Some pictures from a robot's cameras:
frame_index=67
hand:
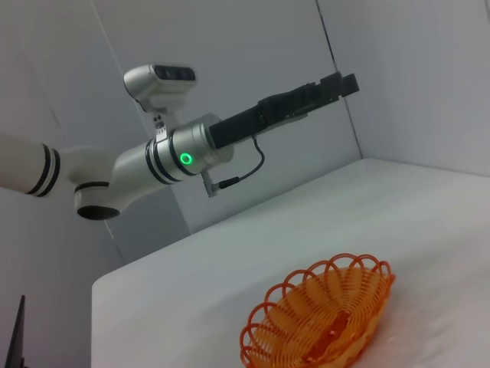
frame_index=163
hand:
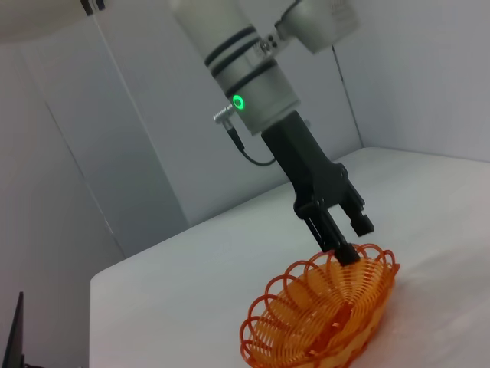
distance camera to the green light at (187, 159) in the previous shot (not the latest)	51 centimeters
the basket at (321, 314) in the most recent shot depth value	46 centimeters
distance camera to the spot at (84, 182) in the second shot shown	116 centimeters
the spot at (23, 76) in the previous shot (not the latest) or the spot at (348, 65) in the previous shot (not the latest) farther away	The spot at (23, 76) in the previous shot (not the latest)
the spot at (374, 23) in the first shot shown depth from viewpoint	76 centimeters
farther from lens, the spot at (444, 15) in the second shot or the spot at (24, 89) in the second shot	The spot at (24, 89) in the second shot
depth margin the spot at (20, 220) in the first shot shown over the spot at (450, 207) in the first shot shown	52 centimeters
